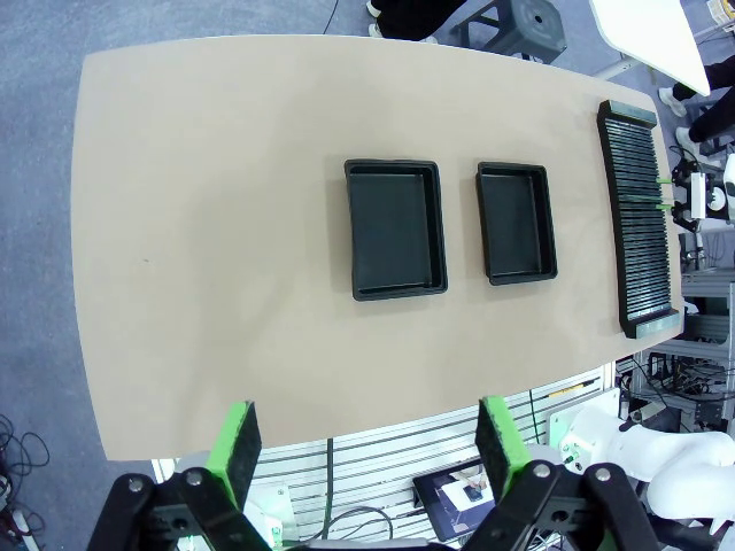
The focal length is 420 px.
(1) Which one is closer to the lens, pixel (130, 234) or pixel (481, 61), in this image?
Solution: Pixel (130, 234)
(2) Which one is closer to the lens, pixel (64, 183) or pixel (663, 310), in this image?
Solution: Pixel (663, 310)
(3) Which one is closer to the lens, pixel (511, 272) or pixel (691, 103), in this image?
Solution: Pixel (511, 272)
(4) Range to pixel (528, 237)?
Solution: ~66.0 centimeters
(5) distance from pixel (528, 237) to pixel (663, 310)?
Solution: ~41.1 centimeters
